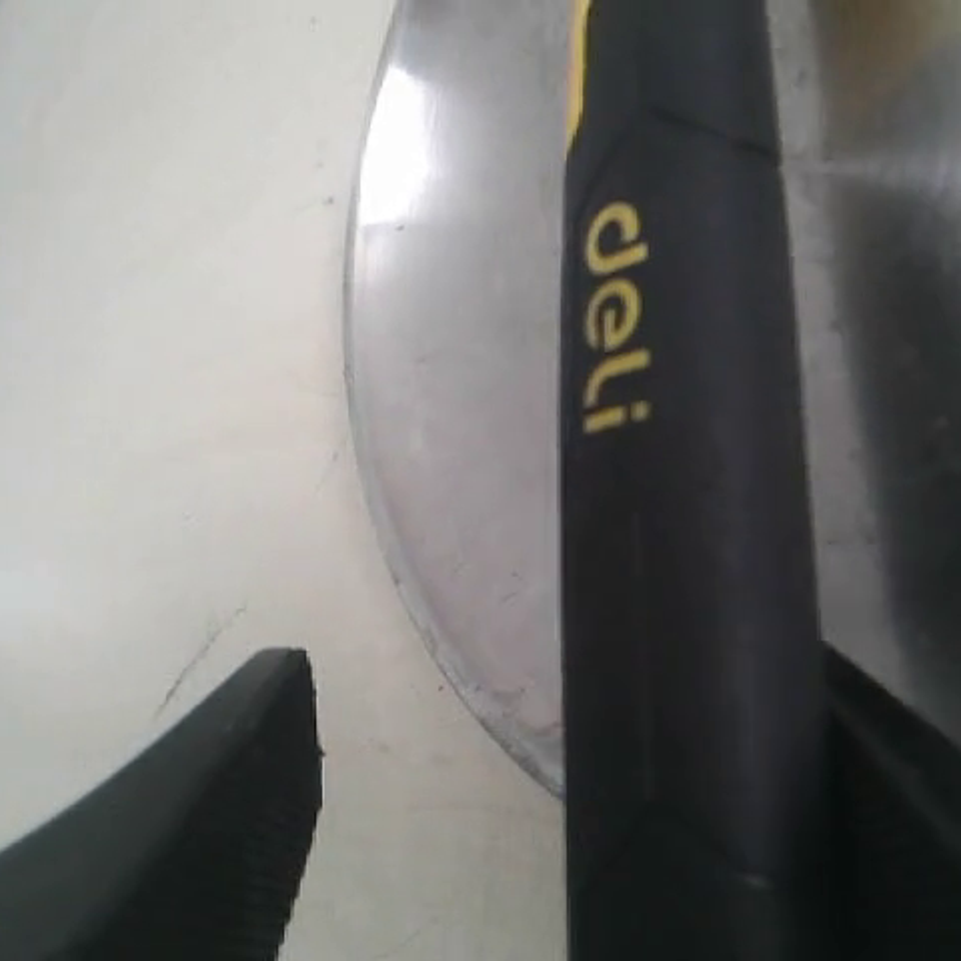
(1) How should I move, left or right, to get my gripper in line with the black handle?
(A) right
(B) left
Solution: (A)
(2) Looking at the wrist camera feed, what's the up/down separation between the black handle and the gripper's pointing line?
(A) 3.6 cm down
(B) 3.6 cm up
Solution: (B)
